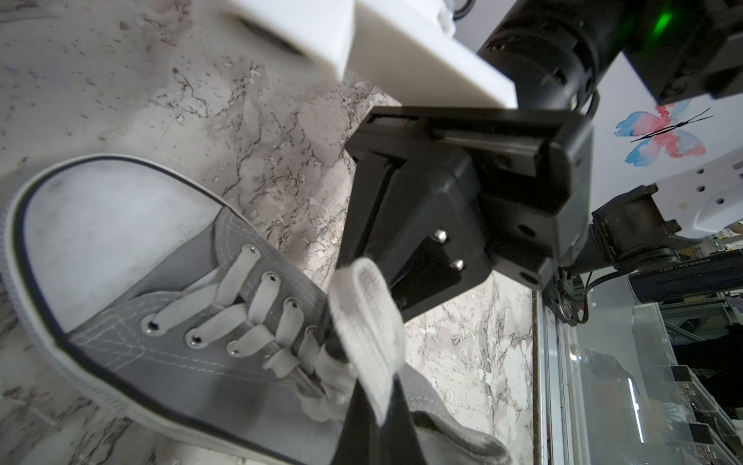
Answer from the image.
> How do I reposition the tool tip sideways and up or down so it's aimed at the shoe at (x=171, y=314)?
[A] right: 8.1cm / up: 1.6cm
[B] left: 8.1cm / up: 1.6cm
B
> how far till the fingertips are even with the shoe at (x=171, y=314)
1.7cm
